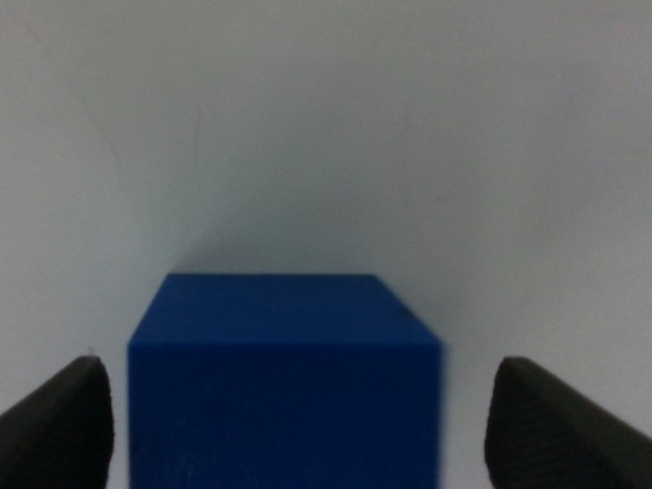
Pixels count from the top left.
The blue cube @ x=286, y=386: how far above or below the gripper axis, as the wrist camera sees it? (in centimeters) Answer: up: 1.7 centimeters
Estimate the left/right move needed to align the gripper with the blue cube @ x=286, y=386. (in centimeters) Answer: left: 0.3 centimeters
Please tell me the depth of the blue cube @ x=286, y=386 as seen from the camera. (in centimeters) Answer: approx. 9.5 centimeters
